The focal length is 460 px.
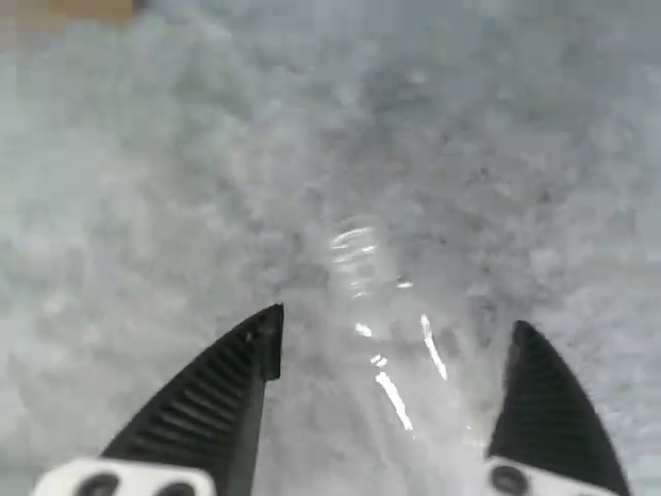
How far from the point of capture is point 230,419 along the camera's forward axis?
90 mm

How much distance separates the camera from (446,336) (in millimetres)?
158

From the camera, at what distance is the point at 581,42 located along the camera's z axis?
0.119 meters

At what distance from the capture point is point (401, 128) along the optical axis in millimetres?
129

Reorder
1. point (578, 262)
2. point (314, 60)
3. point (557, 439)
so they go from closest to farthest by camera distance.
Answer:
1. point (557, 439)
2. point (314, 60)
3. point (578, 262)

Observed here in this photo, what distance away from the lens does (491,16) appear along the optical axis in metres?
0.117

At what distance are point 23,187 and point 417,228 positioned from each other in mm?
120

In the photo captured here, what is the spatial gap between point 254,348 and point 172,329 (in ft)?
0.200

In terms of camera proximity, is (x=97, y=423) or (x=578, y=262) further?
(x=97, y=423)

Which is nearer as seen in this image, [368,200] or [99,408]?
[368,200]

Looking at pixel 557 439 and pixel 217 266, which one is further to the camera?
pixel 217 266

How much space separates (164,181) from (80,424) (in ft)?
0.355

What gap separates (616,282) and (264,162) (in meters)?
0.115

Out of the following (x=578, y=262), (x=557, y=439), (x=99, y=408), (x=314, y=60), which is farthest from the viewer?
(x=99, y=408)

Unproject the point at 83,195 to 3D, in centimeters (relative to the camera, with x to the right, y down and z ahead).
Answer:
(-7.7, -1.6, 14.1)

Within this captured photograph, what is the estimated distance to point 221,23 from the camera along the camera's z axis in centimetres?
11.9

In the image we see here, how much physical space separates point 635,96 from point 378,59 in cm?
6.9

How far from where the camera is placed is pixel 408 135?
0.426ft

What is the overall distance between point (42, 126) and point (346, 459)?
0.507ft

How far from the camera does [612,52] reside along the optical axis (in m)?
0.120

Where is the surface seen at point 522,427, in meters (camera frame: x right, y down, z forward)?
(0.035, 0.034, 0.089)

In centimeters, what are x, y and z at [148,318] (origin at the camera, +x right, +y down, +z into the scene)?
(-6.5, 2.4, 15.8)

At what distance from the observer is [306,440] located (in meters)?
0.179
